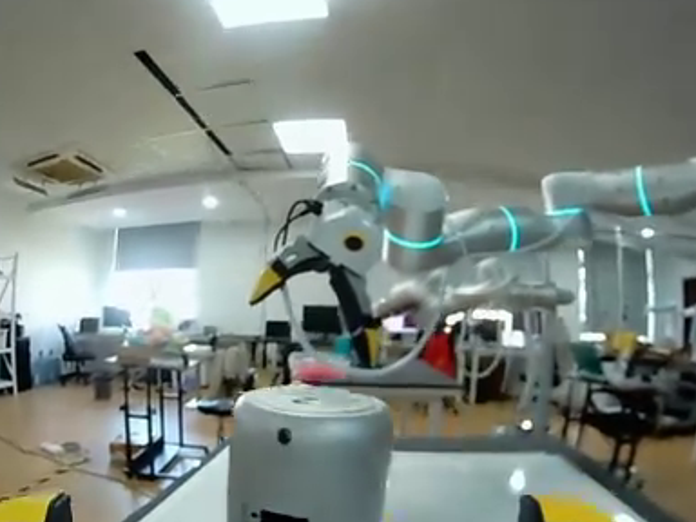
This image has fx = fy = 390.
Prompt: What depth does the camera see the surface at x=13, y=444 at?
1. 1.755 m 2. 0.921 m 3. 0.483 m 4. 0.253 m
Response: 1

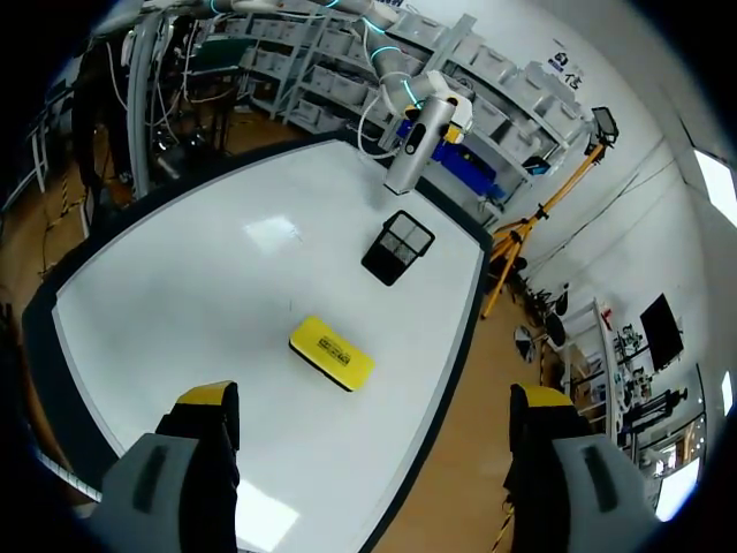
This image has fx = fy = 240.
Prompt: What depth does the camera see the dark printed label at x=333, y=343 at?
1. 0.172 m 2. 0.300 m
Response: 2

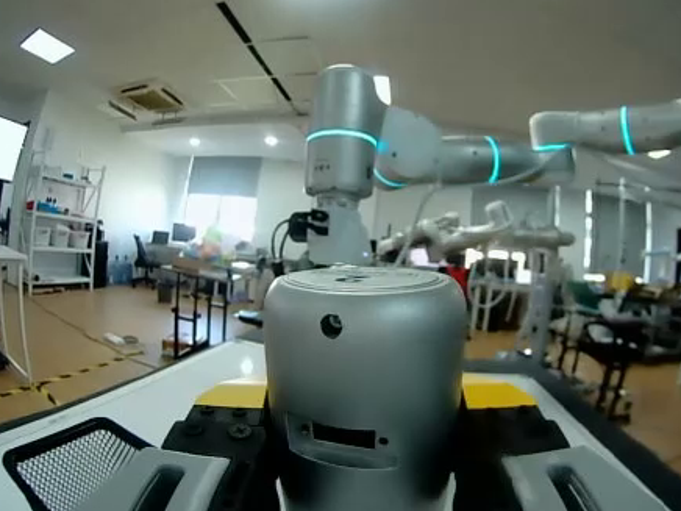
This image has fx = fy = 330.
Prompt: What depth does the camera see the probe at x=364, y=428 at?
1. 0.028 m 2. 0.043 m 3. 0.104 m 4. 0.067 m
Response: 4

